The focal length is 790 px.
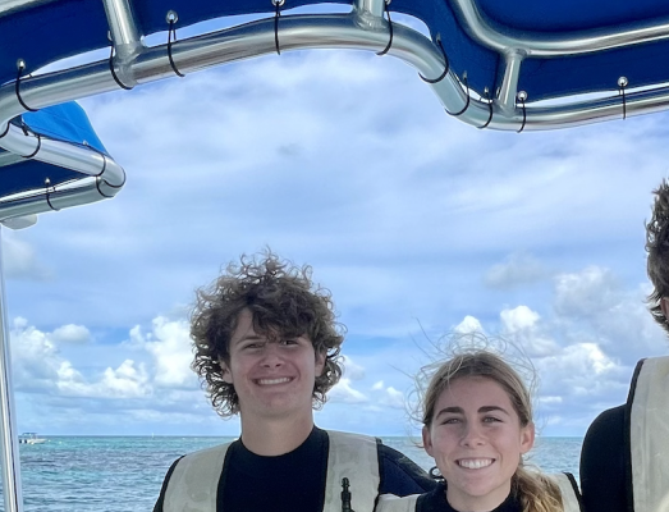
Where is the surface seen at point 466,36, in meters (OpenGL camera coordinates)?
(0.28, 0.43, -1.66)

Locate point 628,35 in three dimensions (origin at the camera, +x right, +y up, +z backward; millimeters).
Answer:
(629, 465, -1679)

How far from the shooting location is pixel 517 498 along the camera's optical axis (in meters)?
1.47

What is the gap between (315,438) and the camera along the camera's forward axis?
5.87 feet

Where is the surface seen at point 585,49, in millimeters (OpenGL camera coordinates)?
(546, 441, -1720)

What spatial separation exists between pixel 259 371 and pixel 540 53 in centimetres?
92

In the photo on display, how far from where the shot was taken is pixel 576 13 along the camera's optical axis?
1.66 metres

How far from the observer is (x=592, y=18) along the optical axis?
66.4 inches

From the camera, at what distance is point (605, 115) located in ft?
5.98

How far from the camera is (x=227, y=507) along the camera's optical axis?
1.71m

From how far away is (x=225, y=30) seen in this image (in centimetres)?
145

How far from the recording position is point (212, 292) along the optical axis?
198 cm

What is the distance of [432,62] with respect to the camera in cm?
147

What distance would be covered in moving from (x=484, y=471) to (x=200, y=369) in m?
0.83

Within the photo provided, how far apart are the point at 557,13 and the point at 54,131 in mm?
1294
